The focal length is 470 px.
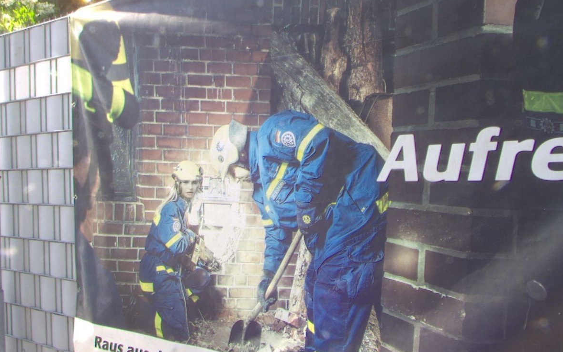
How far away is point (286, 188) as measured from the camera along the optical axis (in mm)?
1860

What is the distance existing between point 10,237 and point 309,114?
2.08 meters

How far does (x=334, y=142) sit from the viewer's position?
168 centimetres

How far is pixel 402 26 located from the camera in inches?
61.3

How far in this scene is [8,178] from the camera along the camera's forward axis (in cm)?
278

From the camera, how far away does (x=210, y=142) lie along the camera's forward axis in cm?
209

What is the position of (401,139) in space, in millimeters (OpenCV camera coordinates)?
(421, -124, 1710)

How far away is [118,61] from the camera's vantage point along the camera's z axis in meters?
2.31

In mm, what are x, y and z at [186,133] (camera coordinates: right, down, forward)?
(-438, -188, 2132)

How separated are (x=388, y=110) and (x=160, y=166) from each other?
1122mm

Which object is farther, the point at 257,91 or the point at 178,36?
the point at 178,36

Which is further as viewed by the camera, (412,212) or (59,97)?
(59,97)

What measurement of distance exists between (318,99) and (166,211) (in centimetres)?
90

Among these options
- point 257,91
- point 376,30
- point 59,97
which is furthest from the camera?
point 59,97

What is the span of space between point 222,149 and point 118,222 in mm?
714

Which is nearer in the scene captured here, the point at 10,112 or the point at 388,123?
the point at 388,123

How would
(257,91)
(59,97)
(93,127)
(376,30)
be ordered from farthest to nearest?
(59,97), (93,127), (257,91), (376,30)

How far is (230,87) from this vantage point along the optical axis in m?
2.01

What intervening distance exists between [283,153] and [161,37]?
796 mm

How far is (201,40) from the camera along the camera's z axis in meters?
2.09

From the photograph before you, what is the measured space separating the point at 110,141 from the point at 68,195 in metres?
0.45

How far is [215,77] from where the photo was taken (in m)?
2.05

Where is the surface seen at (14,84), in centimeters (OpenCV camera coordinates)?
(-163, -54, 275)
